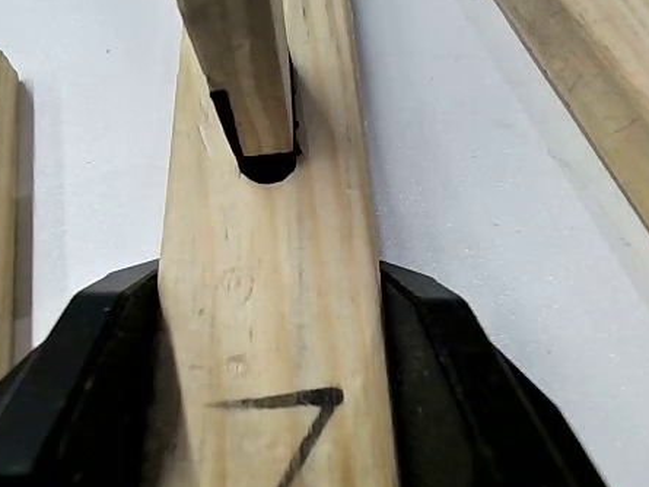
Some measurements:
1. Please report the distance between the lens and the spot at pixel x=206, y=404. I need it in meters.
0.070
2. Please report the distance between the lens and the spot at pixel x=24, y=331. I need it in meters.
0.089
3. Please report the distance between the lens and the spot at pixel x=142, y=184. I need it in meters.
0.105
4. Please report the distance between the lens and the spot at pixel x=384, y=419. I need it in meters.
0.072
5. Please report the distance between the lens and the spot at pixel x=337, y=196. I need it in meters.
0.086
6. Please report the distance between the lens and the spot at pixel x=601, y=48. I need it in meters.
0.104
